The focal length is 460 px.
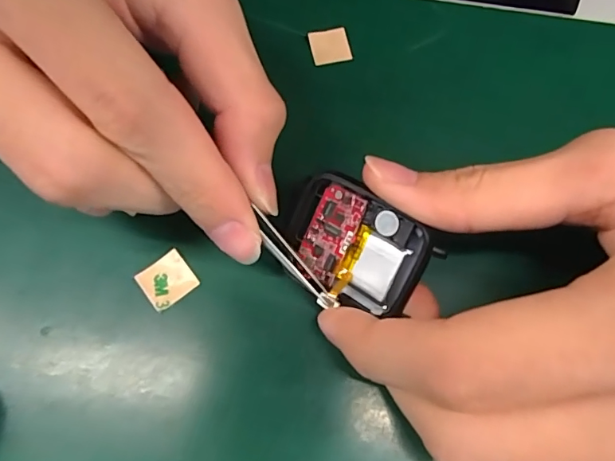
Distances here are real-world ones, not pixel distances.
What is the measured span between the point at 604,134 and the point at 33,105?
0.139m

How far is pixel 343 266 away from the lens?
0.460 ft

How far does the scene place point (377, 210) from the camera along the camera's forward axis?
131 mm

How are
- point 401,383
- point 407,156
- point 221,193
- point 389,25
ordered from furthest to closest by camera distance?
1. point 389,25
2. point 407,156
3. point 221,193
4. point 401,383

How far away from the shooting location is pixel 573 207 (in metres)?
0.110

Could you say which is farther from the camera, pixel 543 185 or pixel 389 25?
pixel 389 25

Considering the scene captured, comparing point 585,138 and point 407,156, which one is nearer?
point 585,138

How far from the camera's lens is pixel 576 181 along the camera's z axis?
0.109 metres

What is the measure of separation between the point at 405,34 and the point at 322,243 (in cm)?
10.2

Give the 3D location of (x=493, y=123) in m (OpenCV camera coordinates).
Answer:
(0.072, -0.041, 0.169)

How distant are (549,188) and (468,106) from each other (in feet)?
0.243

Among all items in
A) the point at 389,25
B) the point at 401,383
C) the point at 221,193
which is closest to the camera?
the point at 401,383

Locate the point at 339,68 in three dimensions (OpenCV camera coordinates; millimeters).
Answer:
(13, -65, 181)

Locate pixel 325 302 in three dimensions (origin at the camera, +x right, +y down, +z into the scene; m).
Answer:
(0.006, 0.022, 0.138)

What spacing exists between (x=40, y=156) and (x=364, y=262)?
8.6 centimetres

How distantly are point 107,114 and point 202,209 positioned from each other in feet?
0.108

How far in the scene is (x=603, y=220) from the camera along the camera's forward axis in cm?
10.8

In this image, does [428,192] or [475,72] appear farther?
[475,72]

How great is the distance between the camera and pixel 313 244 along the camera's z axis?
14.5cm

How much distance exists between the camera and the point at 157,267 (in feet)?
0.507

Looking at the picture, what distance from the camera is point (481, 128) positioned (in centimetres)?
16.9

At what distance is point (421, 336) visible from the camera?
0.103m

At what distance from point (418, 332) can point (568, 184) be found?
0.053 meters
